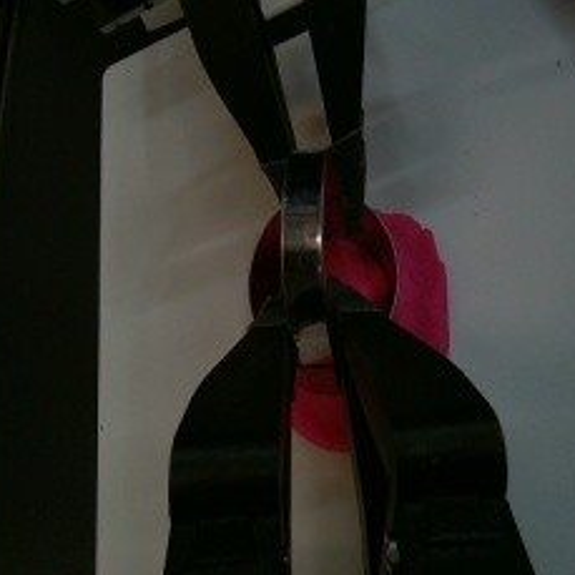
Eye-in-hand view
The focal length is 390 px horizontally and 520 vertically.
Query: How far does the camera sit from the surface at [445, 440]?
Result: ~7 centimetres
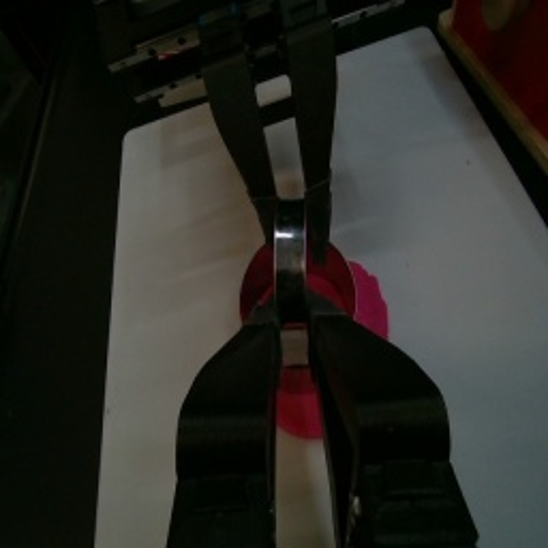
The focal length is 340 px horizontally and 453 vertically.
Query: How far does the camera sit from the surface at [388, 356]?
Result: ~9 centimetres
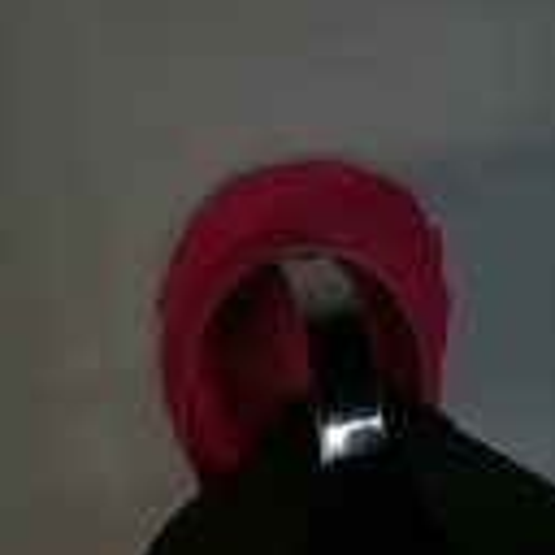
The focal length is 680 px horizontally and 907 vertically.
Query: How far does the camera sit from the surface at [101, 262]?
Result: ~20 centimetres
